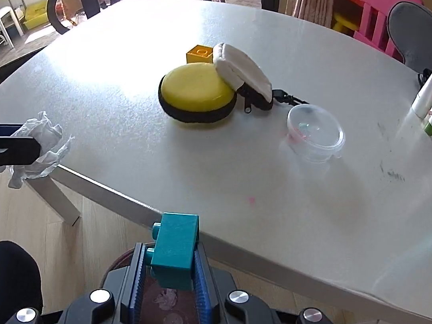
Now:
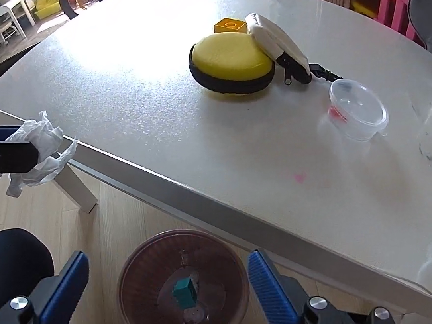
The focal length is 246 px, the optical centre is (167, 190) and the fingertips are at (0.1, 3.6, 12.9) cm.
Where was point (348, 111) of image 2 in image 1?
[306, 135]
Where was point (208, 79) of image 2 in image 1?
[174, 110]
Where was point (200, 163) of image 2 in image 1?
[164, 187]
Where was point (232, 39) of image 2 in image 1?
[198, 71]
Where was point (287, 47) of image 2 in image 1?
[248, 77]
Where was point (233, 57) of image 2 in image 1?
[196, 89]
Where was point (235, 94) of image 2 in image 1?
[198, 123]
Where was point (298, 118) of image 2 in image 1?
[258, 143]
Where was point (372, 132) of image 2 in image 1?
[328, 155]
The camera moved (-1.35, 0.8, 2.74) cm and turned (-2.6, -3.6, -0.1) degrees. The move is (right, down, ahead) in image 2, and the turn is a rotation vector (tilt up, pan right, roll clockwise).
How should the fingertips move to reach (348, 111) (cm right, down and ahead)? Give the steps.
Match in image 1: (306, 135)
Lens distortion: too large to triangulate
Depth ≈ 16.7 cm
Right of the camera ≈ 16.3 cm
Down from the camera ≈ -7.1 cm
Offset = (right, down, depth) − fingertips = (16.3, -7.1, 16.7) − (0.1, 3.6, 12.9) = (16.2, -10.7, 3.8) cm
Is that point where the fingertips would close? no
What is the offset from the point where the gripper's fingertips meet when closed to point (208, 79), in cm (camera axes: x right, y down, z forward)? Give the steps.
Match in image 1: (174, 110)
Lens distortion: too large to triangulate
Depth ≈ 18.5 cm
Right of the camera ≈ 3.4 cm
Down from the camera ≈ -9.1 cm
Offset = (right, down, depth) − fingertips = (3.4, -9.1, 18.5) − (0.1, 3.6, 12.9) = (3.3, -12.7, 5.6) cm
Is that point where the fingertips would close? no
